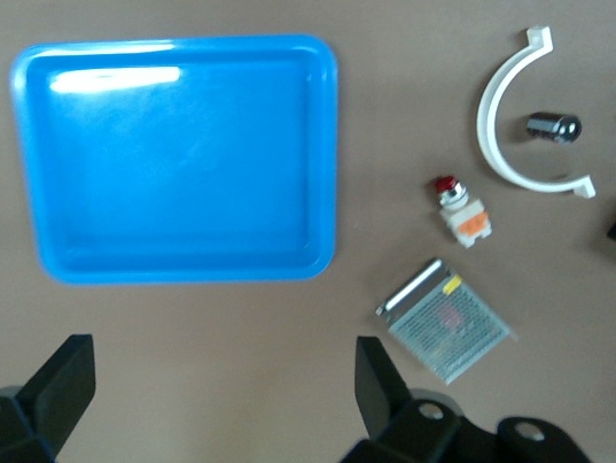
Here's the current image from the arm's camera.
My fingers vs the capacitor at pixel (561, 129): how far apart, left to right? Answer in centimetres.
Roughly 32.4 centimetres to the right for the capacitor at pixel (561, 129).
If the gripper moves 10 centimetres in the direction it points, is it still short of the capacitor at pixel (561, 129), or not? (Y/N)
Y.
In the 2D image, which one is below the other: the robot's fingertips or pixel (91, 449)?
Pixel (91, 449) appears below the robot's fingertips in the 2D image.
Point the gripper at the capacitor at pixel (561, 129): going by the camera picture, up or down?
Up, as the camera sees it.
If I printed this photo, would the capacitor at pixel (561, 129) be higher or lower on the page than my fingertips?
In the photo, the capacitor at pixel (561, 129) appears higher than the fingertips.
